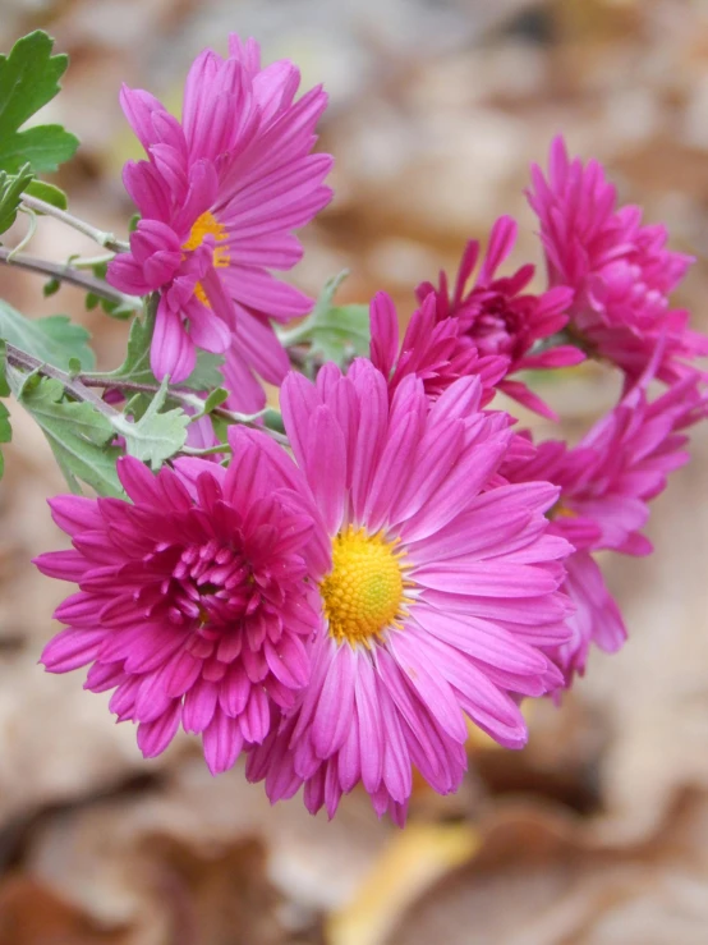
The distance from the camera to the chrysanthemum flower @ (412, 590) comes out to 19.3 cm.
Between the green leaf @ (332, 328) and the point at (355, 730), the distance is 7.0 cm.
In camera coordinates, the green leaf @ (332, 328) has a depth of 22.7 cm.
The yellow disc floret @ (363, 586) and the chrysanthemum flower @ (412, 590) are 1.1 cm apart.
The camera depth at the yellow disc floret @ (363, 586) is 18.4 cm.
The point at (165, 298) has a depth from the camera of 18.3 cm.
